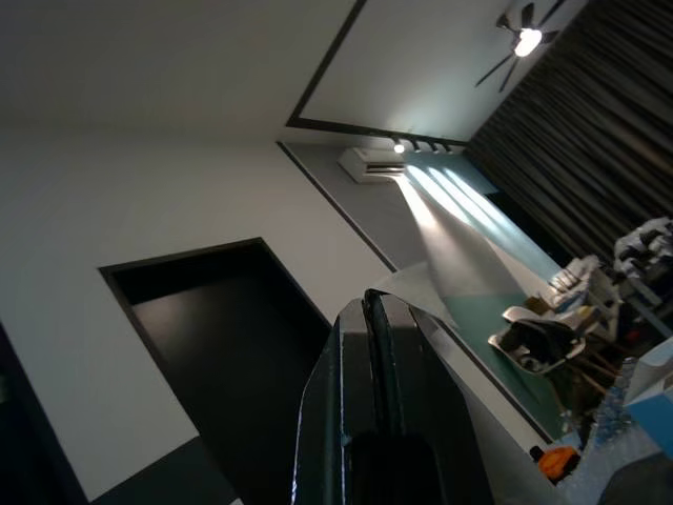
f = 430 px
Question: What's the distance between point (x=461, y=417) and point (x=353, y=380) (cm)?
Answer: 1.9 centimeters.

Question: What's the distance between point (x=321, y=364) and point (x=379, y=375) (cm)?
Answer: 1.4 centimeters.

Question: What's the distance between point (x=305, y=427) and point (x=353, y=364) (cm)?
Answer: 1.4 centimeters.

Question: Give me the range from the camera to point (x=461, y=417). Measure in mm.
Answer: 72 millimeters.

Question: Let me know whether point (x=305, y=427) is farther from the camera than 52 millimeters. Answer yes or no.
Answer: Yes.

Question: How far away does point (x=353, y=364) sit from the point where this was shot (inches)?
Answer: 3.0 inches.

